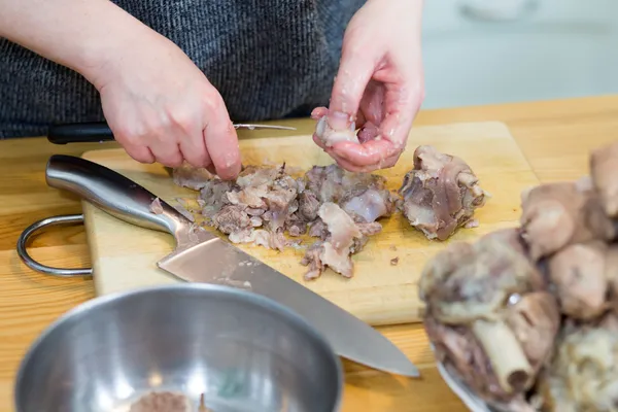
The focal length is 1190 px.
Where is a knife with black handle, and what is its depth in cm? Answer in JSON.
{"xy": [107, 134], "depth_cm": 93.7}
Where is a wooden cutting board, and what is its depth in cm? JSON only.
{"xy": [371, 267], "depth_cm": 87.0}
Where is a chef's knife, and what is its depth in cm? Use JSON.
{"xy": [222, 260], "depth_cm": 85.2}
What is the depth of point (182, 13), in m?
0.964
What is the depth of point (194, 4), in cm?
96.7
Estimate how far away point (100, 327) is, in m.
0.740
